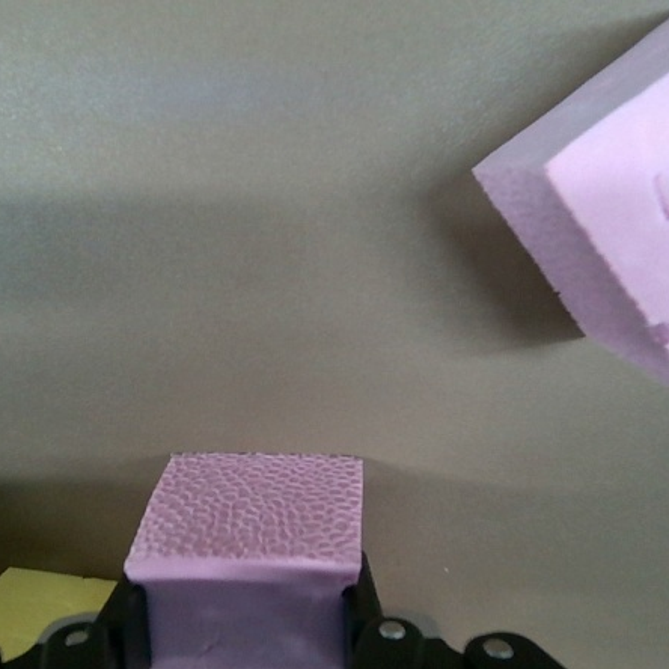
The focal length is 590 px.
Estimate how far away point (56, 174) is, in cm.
16.4
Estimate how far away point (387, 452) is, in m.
0.183
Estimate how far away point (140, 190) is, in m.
0.164
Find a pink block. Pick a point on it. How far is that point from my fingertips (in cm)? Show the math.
Where the fingertips would meet: at (249, 576), depth ~ 16.4 cm
Pink block: at (246, 556), depth ~ 13.3 cm
Forward = object depth - fingertip depth = 13.3 - 16.4 = -3.1 cm
Right of the fingertips ~ 0.1 cm
Down from the fingertips ~ -1.6 cm
Straight-line distance = sqrt(forward**2 + right**2 + down**2) = sqrt((-3.1)**2 + 0.1**2 + (-1.6)**2) = 3.5 cm
